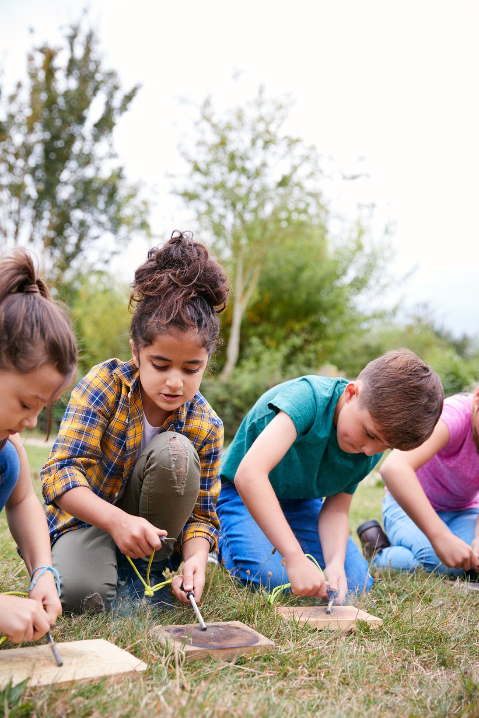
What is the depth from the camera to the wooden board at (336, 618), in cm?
220.3
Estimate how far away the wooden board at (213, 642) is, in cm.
182.0
